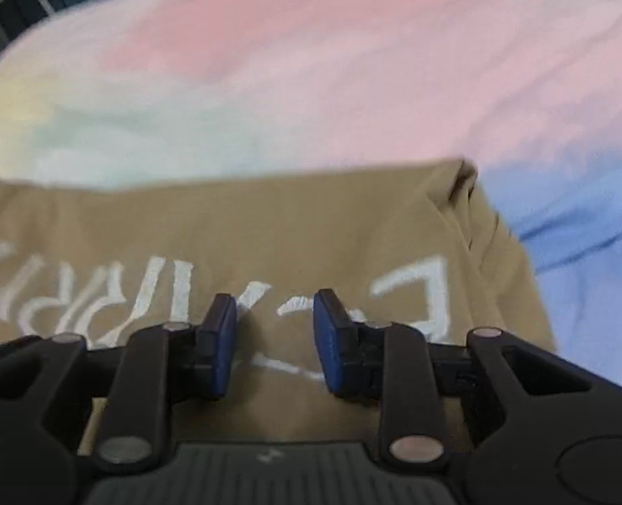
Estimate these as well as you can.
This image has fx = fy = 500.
the surface at x=397, y=96 observed depth - 27.8 cm
measured depth of the surface at x=191, y=11 - 42.4 cm
sensor-to-surface at x=615, y=158 distance - 21.0 cm
measured depth of the surface at x=504, y=106 - 25.0 cm
the surface at x=511, y=202 depth from viewpoint - 21.1 cm
the surface at x=31, y=167 vs the surface at x=325, y=131 nearer - the surface at x=325, y=131
